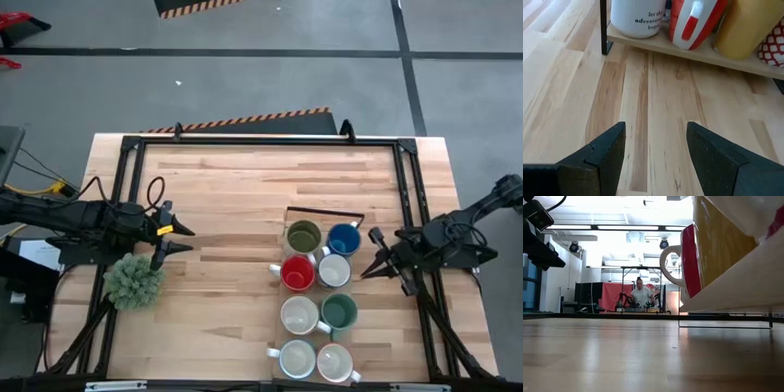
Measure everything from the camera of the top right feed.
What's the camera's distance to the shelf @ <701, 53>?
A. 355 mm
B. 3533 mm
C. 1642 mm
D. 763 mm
A.

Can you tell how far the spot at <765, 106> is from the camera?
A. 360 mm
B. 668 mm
A.

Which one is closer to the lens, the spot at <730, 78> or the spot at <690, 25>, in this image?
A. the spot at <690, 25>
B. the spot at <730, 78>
A.

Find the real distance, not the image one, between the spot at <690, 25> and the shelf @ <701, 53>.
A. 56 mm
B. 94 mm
B.

